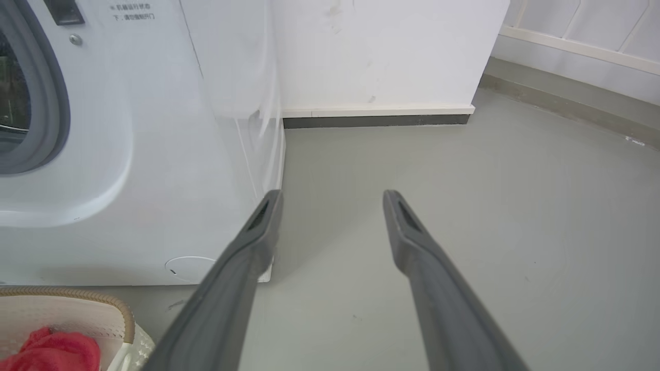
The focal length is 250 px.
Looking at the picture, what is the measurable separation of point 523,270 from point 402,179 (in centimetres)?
35.9

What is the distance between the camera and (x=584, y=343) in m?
0.42

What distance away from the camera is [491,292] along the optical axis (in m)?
0.50

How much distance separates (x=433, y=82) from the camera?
87.2 cm

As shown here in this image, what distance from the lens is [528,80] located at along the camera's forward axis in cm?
116.2

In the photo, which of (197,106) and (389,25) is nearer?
(197,106)

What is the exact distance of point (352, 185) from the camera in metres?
0.74

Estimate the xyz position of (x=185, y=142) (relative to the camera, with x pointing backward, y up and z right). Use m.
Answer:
(-0.260, 0.040, -0.147)

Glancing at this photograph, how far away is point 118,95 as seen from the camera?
0.768 feet

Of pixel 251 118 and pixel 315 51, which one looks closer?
pixel 251 118

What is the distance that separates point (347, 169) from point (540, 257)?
52.4 centimetres

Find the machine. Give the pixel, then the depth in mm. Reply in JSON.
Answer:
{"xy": [154, 154], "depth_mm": 268}

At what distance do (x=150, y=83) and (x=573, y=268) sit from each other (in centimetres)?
80.3

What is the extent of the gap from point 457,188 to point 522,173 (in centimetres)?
23.5

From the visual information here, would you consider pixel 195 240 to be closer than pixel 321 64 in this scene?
Yes

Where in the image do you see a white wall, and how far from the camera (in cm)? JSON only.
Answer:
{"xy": [386, 51], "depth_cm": 79.7}

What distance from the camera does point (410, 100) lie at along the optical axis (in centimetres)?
91.2

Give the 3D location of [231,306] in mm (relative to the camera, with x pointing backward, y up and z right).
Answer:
(-66, -32, -25)

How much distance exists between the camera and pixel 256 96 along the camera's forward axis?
44.1 cm
